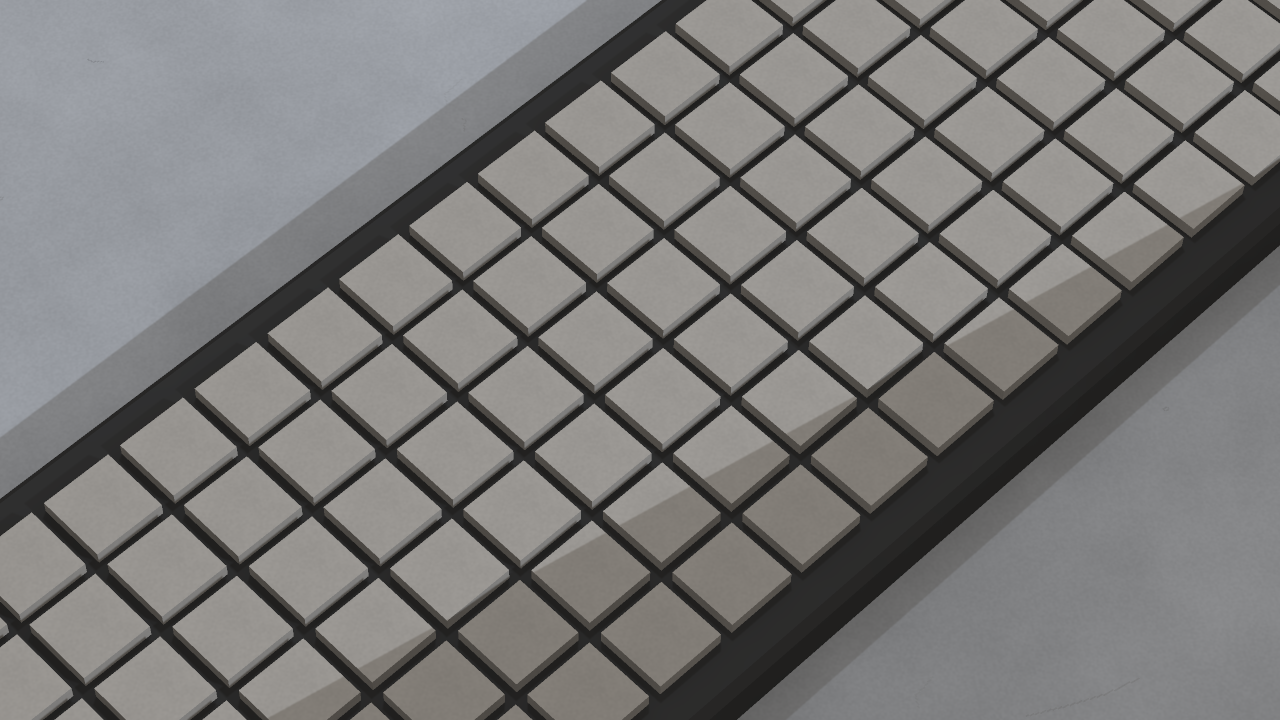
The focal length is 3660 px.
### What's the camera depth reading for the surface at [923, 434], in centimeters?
71.5

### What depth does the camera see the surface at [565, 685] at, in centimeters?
68.3

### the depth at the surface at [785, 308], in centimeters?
73.1

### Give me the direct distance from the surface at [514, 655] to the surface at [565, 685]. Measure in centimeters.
1.2

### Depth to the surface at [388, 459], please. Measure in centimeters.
71.4

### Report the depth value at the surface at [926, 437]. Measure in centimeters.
71.5

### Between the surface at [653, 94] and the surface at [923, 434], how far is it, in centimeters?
9.9

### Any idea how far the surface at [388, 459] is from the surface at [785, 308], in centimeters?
8.5

